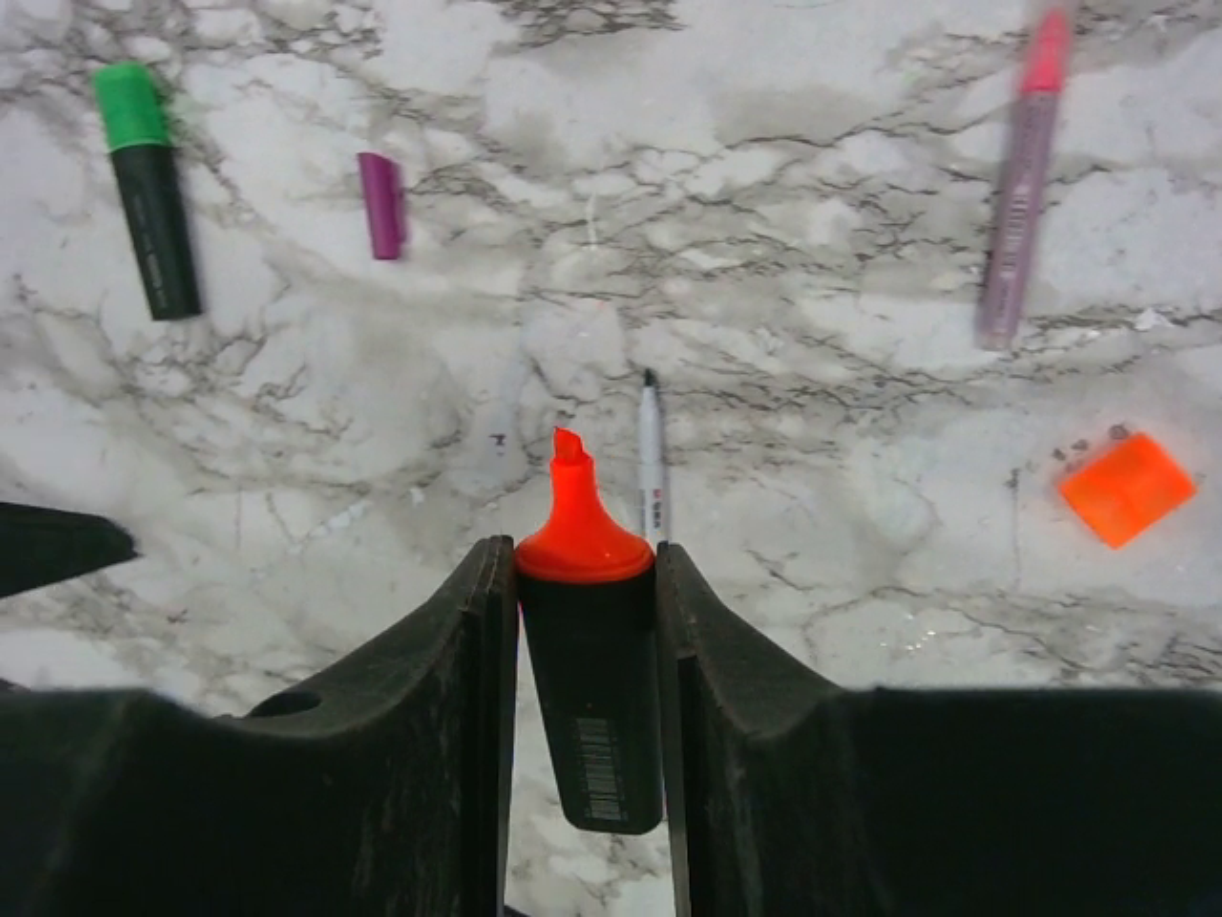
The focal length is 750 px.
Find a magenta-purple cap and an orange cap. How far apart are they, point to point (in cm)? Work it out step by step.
Magenta-purple cap: pixel (379, 172), depth ≈ 29.7 cm
Orange cap: pixel (1135, 486), depth ≈ 24.1 cm
Difference across the image ≈ 29.1 cm
Depth difference = 29.7 − 24.1 = 5.6 cm
Straight-line distance = √(difference across the image² + depth difference²) = √(29.1² + 5.6²) = 29.6 cm
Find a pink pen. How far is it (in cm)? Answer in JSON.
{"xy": [1041, 86], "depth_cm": 23.4}
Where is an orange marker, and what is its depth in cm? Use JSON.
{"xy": [583, 568], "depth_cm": 13.5}
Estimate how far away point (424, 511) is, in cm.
32.4
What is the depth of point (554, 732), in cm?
15.6
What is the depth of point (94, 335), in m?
0.359
